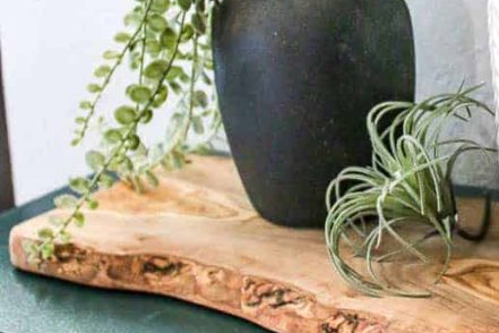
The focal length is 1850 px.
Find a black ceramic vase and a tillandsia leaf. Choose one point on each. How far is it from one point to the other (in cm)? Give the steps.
Black ceramic vase: at (306, 59), depth ~ 119.8 cm
Tillandsia leaf: at (401, 197), depth ~ 118.0 cm
Difference in the image plane ~ 10.7 cm
Depth difference = 119.8 - 118.0 = 1.8 cm
Distance = sqrt(difference in the image plane**2 + depth difference**2) = sqrt(10.7**2 + 1.8**2) = 10.9 cm
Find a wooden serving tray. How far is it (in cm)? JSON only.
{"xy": [387, 331], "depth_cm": 108.2}
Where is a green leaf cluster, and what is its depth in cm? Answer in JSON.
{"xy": [162, 31], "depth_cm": 126.3}
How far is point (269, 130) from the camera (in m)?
1.214
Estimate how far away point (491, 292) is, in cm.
111.7
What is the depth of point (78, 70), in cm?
157.7
